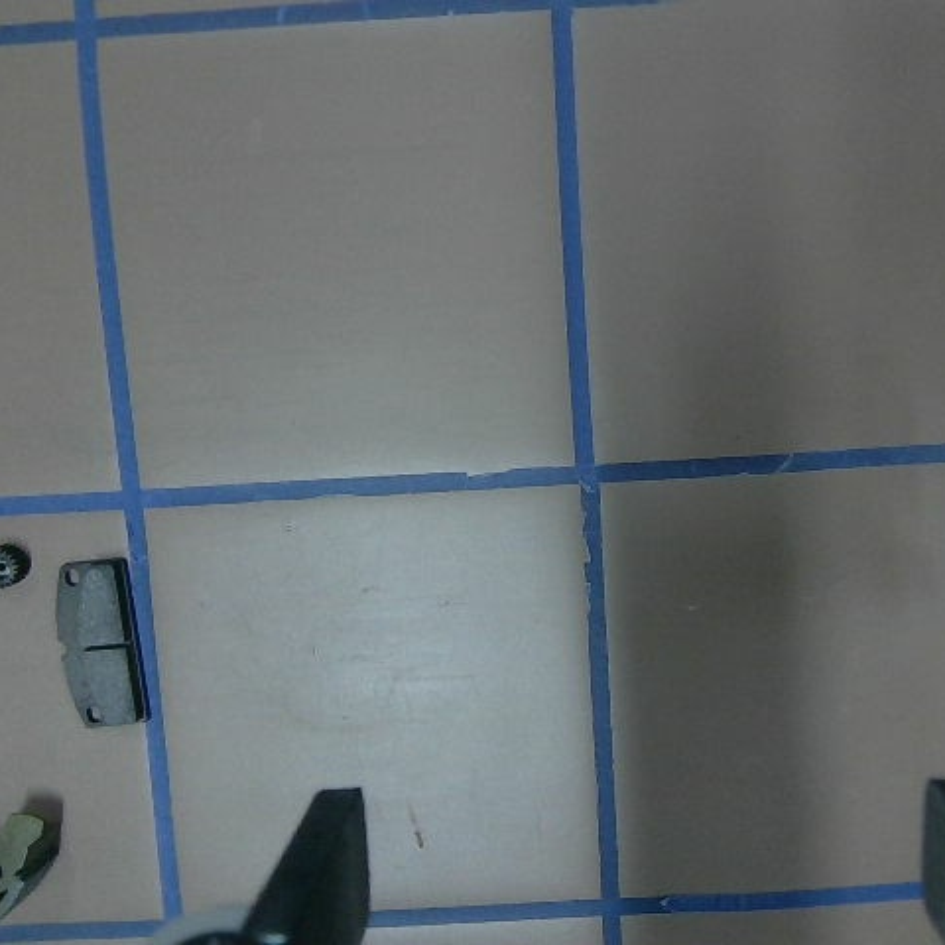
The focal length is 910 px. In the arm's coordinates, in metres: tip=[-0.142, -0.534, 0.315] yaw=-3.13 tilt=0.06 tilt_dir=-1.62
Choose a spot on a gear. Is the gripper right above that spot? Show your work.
Gear: at (4, 566)
Where the gripper would land: (595, 552)
Error right in the image ≈ -0.312 m
Error up in the image ≈ 0.000 m
Image right, in the arm's axes = (cos(yaw), sin(yaw)) = (cos(-3.13), sin(-3.13)) = (-1.000, -0.012)
Image up, in the arm's axes = (-sin(yaw), cos(yaw)) = (0.012, -1.000)
Move = error right * image right + error up * image up = -0.312 * (-1.000, -0.012) + 0.000 * (0.012, -1.000) = (0.312, 0.004) m
Goal = tip + move = (-0.142, -0.534) + (0.312, 0.004) = (0.170, -0.530) m
Length of the move = sqrt(0.312^2 + 0.004^2) = 0.312 m
Lined up (within 0.02 m)? 0.312 >= 0.02, so no
